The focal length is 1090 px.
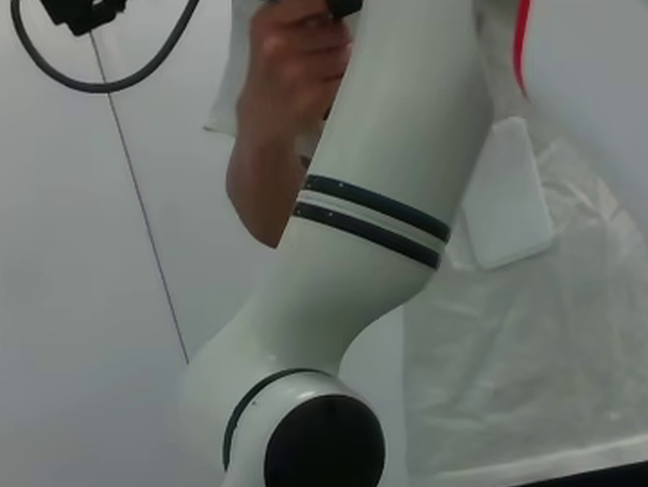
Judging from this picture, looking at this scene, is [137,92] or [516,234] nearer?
[516,234]

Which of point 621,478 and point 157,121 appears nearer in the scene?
point 621,478

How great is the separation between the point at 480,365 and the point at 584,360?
8.4cm

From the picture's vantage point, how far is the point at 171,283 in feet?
4.991

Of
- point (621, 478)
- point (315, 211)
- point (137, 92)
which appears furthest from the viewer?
point (137, 92)

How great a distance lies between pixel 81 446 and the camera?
4.649ft

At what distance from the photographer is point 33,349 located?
55.58 inches

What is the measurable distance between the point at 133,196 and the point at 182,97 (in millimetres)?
166

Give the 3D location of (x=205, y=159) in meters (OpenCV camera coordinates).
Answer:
(-0.170, -0.121, 1.576)

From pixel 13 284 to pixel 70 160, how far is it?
193mm

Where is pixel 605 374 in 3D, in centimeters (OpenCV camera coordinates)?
(21.9, 10.3, 86.8)

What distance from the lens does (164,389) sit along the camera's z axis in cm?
148.5

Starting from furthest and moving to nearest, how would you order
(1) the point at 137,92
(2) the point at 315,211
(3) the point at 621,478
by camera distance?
(1) the point at 137,92, (3) the point at 621,478, (2) the point at 315,211

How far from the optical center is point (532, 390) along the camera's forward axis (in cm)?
89.0

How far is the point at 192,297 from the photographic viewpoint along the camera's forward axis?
1.529 metres

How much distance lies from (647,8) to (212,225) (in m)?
1.248

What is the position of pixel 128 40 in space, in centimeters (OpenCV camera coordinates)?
(-27.9, -28.9, 157.2)

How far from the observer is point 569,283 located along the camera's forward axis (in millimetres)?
885

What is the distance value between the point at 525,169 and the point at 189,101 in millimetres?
799

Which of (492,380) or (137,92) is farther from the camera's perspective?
(137,92)

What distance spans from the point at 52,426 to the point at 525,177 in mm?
788

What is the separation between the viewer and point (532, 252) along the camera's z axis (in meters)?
0.894

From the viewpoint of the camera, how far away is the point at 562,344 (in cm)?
88.6
